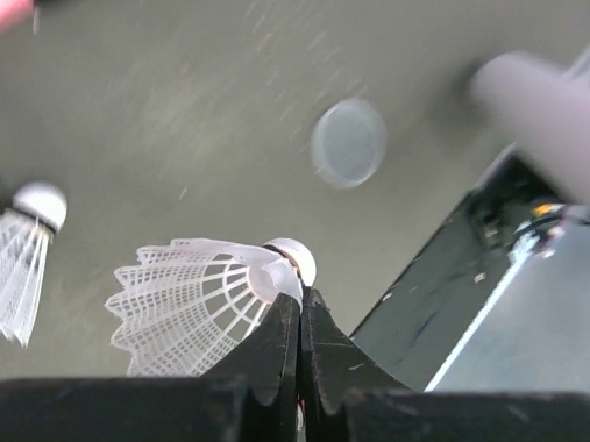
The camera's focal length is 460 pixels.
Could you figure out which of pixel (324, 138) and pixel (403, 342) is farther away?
pixel (403, 342)
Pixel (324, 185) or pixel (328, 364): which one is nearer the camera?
pixel (328, 364)
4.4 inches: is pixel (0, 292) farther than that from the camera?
Yes.
